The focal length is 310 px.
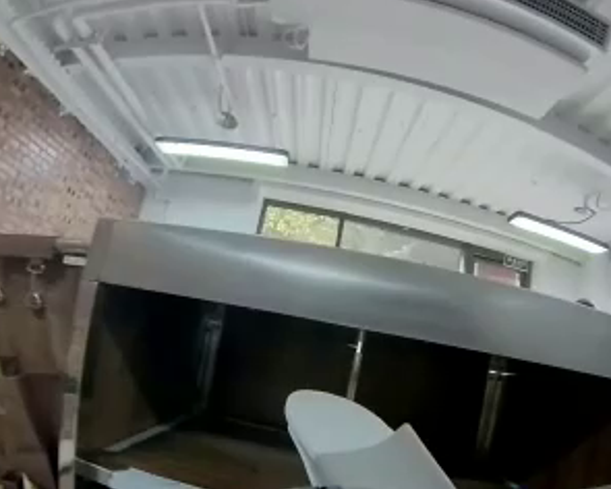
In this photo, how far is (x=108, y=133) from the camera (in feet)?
9.033

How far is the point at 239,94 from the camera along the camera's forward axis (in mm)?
2683

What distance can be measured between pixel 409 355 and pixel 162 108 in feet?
10.473

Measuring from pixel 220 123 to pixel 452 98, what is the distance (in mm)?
1685

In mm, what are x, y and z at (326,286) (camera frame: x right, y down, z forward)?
(21, 42, 313)

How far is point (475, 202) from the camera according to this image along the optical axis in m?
3.455

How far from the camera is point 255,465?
1.306 ft

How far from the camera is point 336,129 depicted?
9.632 ft

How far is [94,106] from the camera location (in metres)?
2.496

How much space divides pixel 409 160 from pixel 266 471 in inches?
125.01

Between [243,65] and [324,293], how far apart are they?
89.32 inches

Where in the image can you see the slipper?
(365, 446)

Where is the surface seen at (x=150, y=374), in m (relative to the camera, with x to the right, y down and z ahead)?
(-0.275, 0.211, 0.477)

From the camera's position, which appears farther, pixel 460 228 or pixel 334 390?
pixel 460 228

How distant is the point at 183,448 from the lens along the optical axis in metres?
0.407

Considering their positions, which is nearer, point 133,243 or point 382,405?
point 133,243

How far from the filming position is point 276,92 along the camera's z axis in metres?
2.605

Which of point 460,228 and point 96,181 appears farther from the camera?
point 460,228
